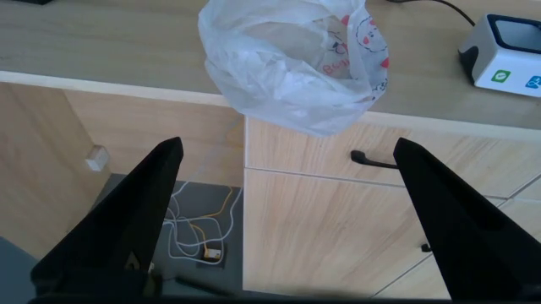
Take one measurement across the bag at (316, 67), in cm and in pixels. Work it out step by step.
True size: about 24.6 cm
Edges: (206, 67), (386, 67)
Size in pixels = 386 - 206 = 180 px
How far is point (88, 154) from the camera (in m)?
1.16
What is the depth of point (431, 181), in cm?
10.2
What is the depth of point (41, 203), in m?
0.98
